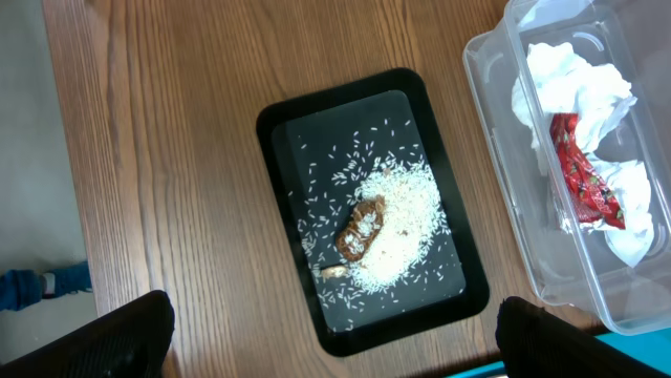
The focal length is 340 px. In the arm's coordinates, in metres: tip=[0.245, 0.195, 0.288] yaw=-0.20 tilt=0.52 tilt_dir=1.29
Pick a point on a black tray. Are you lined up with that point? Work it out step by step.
Black tray: at (312, 122)
Where the gripper would land: (324, 236)
Error right in the picture ≈ -0.014 m
Error up in the picture ≈ 0.132 m
Picture right, in the arm's axes = (cos(yaw), sin(yaw)) = (cos(-0.20), sin(-0.20)) = (0.980, -0.199)
Picture up, in the arm's axes = (-sin(yaw), cos(yaw)) = (0.199, 0.980)
Move = error right * picture right + error up * picture up = -0.014 * (0.980, -0.199) + 0.132 * (0.199, 0.980) = (0.013, 0.132) m
Goal = tip + move = (0.245, 0.195) + (0.013, 0.132) = (0.258, 0.327) m
Length of the move = sqrt(0.013^2 + 0.132^2) = 0.133 m
Lined up (within 0.02 m)? 0.133 >= 0.02, so no
